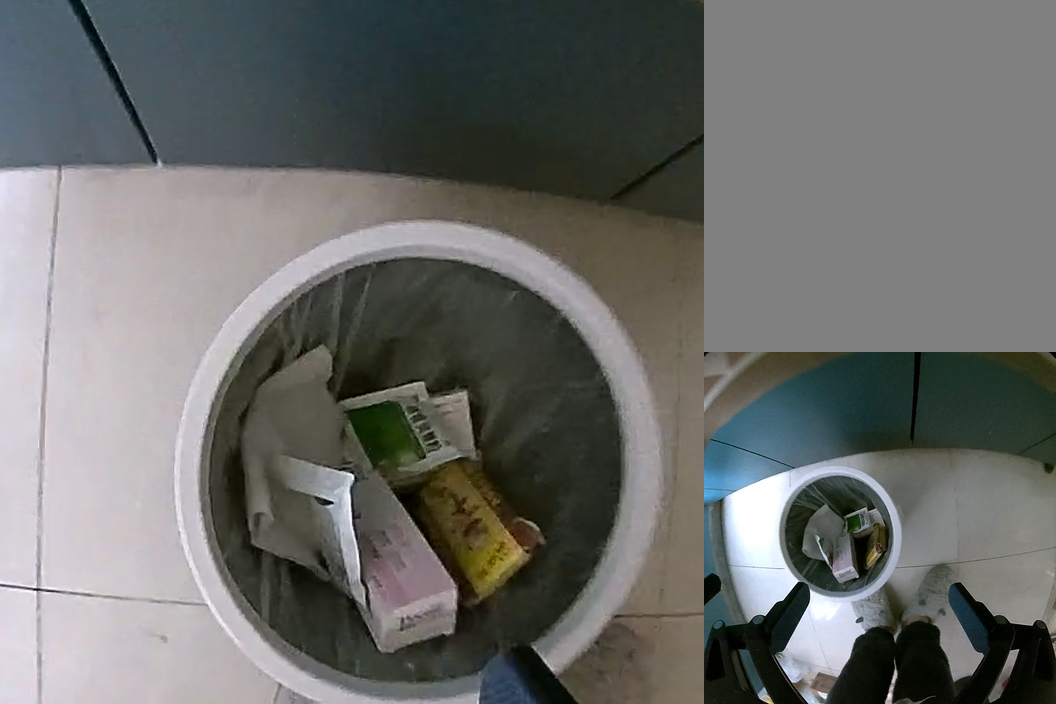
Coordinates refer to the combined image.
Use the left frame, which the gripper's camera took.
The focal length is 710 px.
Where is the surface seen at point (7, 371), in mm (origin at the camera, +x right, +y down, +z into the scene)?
(-293, 12, 557)

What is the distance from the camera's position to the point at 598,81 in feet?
1.070

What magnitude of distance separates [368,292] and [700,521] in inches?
17.58

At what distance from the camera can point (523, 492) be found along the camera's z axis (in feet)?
1.496

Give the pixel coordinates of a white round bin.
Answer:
(418, 241)

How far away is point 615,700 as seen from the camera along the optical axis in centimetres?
58.2

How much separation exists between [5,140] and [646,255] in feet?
1.790

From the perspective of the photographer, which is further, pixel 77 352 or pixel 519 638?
pixel 77 352

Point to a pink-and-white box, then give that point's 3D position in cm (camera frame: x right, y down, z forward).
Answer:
[400, 576], at (3.0, 12.2, 37.8)

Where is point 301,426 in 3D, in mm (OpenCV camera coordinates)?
(-32, 46, 436)

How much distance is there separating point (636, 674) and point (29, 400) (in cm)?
61.9

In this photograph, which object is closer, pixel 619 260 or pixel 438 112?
pixel 438 112

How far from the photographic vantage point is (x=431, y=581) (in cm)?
37.3

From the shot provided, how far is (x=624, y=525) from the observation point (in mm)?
343

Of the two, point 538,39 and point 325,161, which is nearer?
point 538,39

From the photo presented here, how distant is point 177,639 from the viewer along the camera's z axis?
55.8 cm

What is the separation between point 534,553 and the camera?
40.2 centimetres

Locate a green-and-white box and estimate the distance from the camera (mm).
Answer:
(400, 426), 499 mm

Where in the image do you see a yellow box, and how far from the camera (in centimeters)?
(476, 530), 43.9 centimeters

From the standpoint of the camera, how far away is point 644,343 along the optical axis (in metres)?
0.617

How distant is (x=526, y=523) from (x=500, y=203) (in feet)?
0.991
